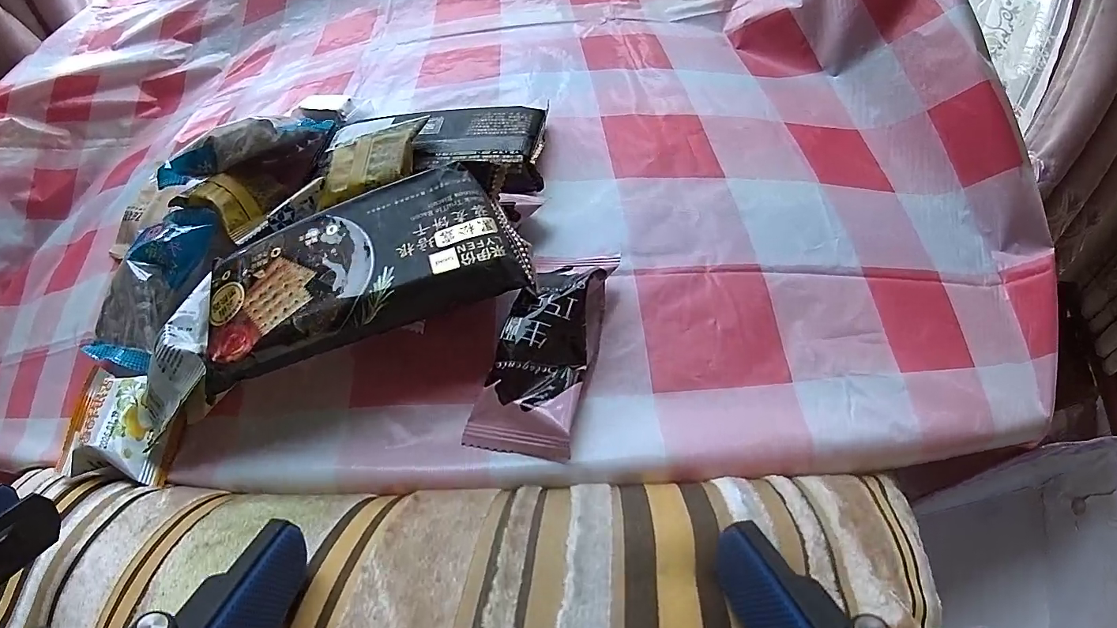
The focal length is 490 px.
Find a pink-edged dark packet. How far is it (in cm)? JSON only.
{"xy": [543, 366], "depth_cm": 15.9}
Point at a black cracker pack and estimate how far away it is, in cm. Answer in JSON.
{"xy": [362, 272], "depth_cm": 15.9}
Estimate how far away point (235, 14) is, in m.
0.357
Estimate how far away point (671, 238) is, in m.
0.195
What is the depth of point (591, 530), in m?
0.118
